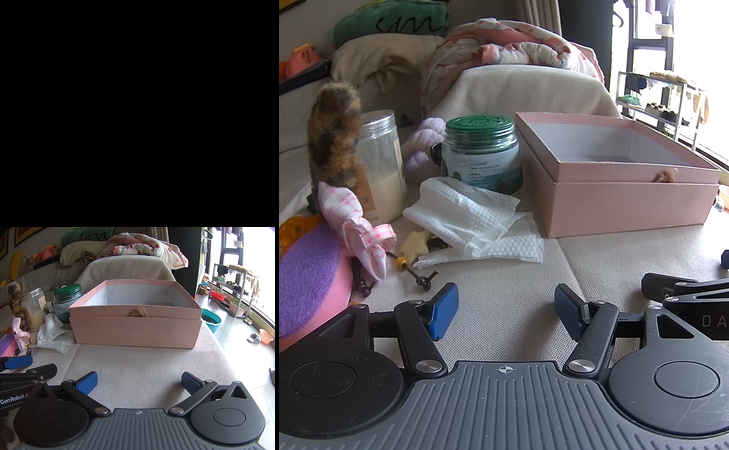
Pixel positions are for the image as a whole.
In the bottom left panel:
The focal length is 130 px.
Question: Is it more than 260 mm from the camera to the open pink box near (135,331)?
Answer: Nope

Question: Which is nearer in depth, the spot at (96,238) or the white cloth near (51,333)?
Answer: The white cloth near (51,333)

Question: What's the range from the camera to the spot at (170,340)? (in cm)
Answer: Approx. 18.8 cm

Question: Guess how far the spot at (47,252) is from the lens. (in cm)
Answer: Approx. 75.6 cm

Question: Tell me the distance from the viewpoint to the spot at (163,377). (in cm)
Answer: Approx. 15.5 cm

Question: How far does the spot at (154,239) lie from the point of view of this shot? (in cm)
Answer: Approx. 41.8 cm

